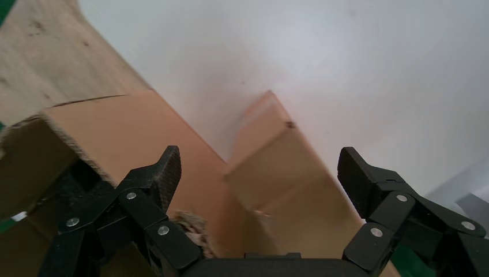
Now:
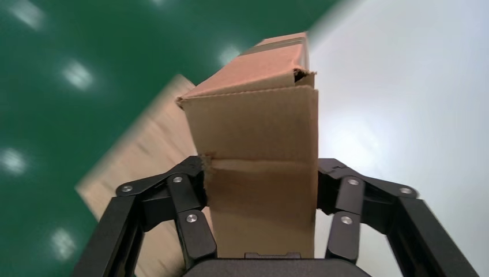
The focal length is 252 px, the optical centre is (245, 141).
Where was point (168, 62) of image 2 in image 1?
out of view
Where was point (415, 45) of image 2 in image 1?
out of view
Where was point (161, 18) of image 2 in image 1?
out of view
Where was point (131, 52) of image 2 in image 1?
out of view
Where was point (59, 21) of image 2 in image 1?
out of view
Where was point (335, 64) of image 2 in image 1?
out of view
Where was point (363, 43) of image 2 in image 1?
out of view
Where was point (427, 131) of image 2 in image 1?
out of view
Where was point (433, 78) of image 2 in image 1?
out of view
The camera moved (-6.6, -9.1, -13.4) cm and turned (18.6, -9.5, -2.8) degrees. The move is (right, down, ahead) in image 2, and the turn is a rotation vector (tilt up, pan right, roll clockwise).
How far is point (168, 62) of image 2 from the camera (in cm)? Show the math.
Same point in image 1: out of view, so can't triangulate
Estimated depth ~ 51.2 cm
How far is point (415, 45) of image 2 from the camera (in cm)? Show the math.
Same point in image 1: out of view, so can't triangulate
Estimated depth ~ 44.7 cm
